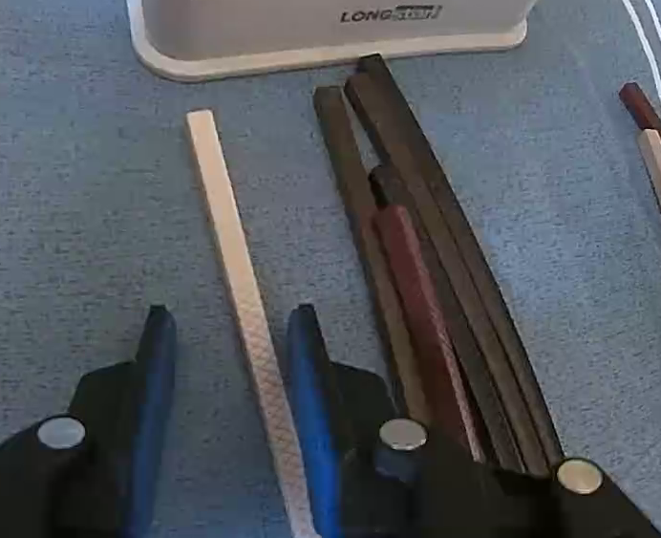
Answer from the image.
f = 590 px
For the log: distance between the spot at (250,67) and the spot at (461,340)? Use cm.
Approximately 9.2 cm.
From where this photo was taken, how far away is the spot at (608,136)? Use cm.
Estimated at 18.2 cm.
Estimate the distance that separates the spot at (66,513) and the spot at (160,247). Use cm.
Somewhere around 7.6 cm.
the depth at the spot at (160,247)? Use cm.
It's about 13.2 cm away.
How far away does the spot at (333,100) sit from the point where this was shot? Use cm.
Estimated at 15.7 cm.
